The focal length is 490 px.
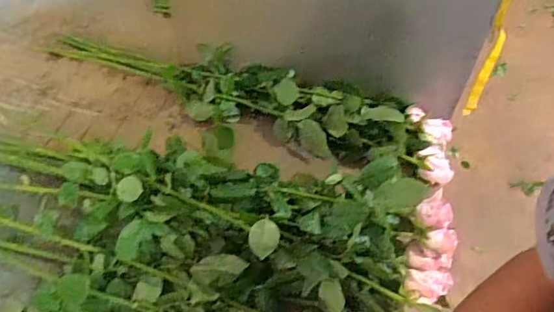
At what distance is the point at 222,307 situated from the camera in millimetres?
616

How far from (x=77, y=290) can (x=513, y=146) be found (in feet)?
5.041

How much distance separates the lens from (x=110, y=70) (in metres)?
0.920

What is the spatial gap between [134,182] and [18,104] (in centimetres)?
36.1

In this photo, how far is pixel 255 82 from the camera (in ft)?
2.792

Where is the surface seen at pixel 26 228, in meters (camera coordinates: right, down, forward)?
(-0.353, 0.102, 0.693)

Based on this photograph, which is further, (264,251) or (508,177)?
(508,177)

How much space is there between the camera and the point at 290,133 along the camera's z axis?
81.9cm

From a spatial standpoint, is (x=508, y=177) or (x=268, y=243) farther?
(x=508, y=177)

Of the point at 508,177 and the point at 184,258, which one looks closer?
the point at 184,258

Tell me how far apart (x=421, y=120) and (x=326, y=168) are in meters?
0.172

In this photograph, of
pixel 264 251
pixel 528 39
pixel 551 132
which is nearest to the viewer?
pixel 264 251

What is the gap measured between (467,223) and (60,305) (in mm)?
1280

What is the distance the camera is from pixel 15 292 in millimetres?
651

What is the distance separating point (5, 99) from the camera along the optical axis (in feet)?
2.911

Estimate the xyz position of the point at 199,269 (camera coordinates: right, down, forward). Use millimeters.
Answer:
(-104, 152, 659)

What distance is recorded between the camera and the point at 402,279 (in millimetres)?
623

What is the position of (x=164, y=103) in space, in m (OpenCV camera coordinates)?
(-0.202, -0.095, 0.878)

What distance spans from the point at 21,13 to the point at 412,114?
81.3cm

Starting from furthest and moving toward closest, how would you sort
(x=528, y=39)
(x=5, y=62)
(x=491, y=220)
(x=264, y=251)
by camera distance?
(x=528, y=39)
(x=491, y=220)
(x=5, y=62)
(x=264, y=251)

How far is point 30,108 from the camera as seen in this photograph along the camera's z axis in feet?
2.822

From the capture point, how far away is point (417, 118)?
2.655 ft

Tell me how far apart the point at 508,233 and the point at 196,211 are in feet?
4.065
